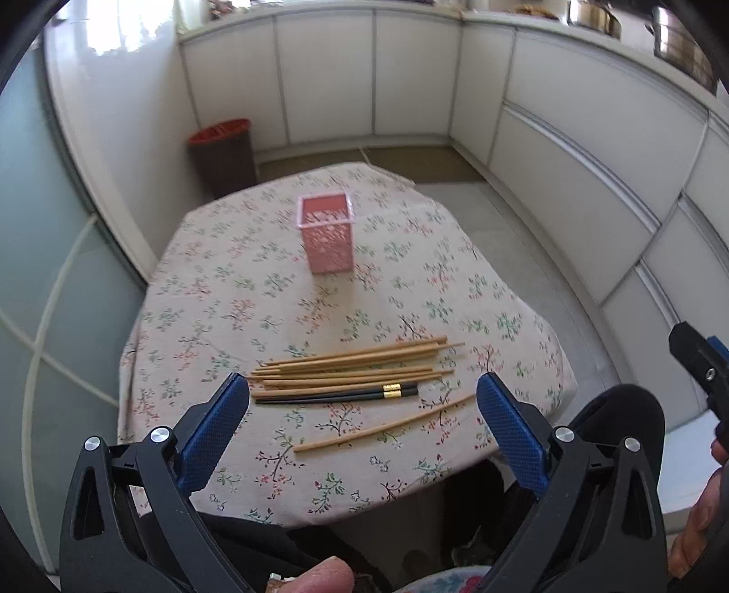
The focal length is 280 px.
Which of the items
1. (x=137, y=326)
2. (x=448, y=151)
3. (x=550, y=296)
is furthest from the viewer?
(x=448, y=151)

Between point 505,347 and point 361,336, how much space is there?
7.89 inches

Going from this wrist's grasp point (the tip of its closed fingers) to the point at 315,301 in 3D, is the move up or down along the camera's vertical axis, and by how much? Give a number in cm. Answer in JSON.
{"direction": "up", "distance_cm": 3.0}

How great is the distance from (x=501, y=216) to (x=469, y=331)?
2.485ft

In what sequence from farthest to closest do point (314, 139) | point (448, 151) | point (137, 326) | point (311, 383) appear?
point (448, 151) → point (314, 139) → point (137, 326) → point (311, 383)

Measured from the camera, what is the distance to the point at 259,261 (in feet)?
1.484

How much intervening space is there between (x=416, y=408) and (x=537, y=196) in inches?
31.68

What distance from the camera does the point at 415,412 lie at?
0.306 metres

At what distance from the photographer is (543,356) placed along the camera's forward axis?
33.8 cm

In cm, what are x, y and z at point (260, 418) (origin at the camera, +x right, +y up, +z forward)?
(-12.5, -14.5, 30.0)

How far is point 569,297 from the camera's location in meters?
0.713

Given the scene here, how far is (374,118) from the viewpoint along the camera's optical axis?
1.052 meters

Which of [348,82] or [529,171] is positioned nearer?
[529,171]

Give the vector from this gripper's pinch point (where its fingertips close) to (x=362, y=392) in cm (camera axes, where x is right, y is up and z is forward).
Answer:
(-0.2, -7.6, 18.7)

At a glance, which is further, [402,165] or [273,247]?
[402,165]

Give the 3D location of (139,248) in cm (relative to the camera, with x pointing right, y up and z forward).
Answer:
(-60.4, 13.2, 56.8)

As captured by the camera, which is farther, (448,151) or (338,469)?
(448,151)

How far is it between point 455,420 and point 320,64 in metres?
1.197

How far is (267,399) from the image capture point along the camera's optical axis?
0.313 metres

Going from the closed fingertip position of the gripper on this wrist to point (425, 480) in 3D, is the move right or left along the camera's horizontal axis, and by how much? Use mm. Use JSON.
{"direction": "right", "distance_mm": 67}

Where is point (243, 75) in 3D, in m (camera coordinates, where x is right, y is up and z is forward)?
(-0.469, 0.859, 0.756)

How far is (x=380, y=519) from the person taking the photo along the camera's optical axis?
0.429 meters

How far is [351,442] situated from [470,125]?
1225 mm

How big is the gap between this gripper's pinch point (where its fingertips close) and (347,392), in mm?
204

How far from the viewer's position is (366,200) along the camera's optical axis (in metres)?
0.542

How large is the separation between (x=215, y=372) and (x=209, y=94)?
3.586ft

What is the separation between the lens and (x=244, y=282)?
42.7 cm
